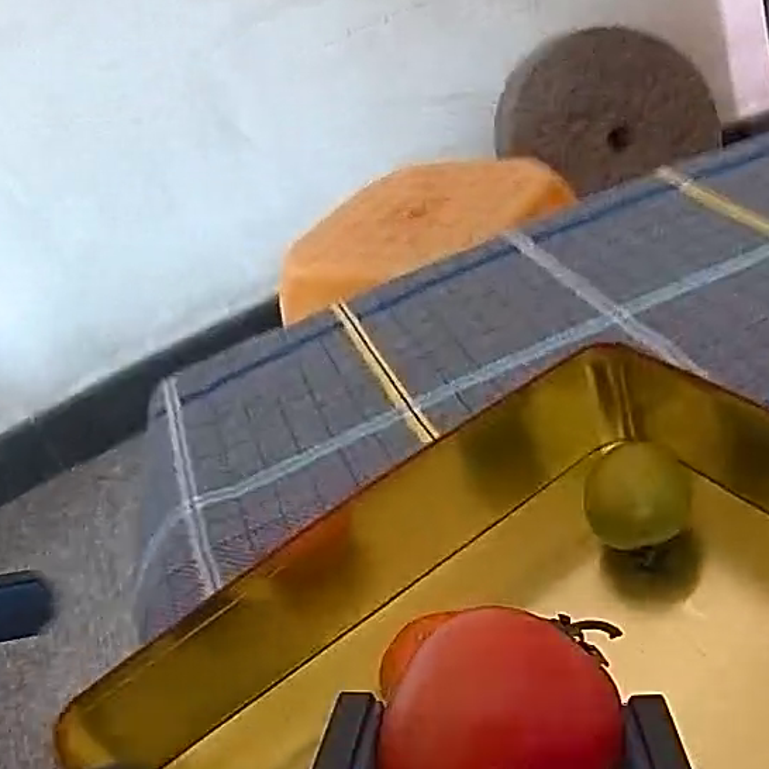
Suppose one were moved onto the camera's line of sight to the other, both keeping their distances. Which of the green fruit at pixel 638,496 or the red tomato at pixel 504,733 would be blocked? Answer: The green fruit.
If the green fruit at pixel 638,496 were picked up and set down right beside the red tomato at pixel 504,733, would it have moved mostly toward the camera or away from the camera? Answer: Toward the camera.
If a scanner bar swept this photo starting at its right side, which would it pass over sooner, the red tomato at pixel 504,733 or the green fruit at pixel 638,496? Answer: The green fruit.
If this photo were flipped left to right, would the green fruit at pixel 638,496 appear to the right or left of the red tomato at pixel 504,733? Answer: Left.
